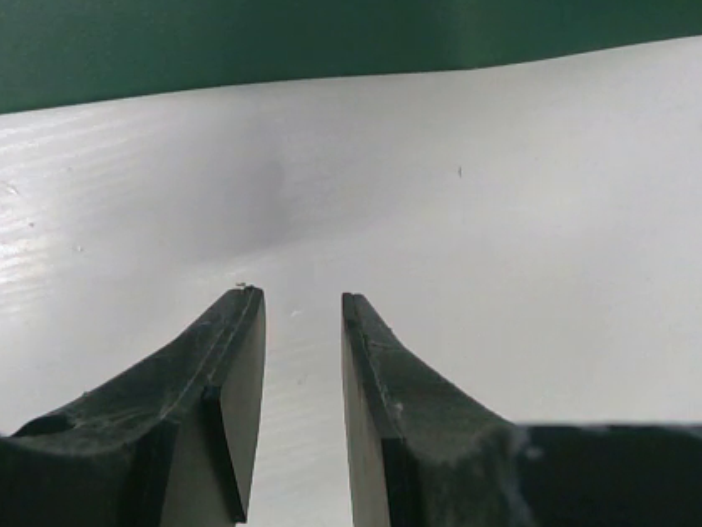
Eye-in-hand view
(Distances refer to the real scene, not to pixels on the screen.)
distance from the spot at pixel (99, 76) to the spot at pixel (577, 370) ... 20.2 centimeters
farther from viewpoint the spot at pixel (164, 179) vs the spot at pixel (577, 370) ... the spot at pixel (577, 370)
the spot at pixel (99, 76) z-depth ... 17.9 centimeters
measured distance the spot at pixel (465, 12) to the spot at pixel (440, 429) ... 15.1 centimeters
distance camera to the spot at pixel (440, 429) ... 7.4 centimeters
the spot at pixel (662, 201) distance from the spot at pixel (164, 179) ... 17.6 centimeters
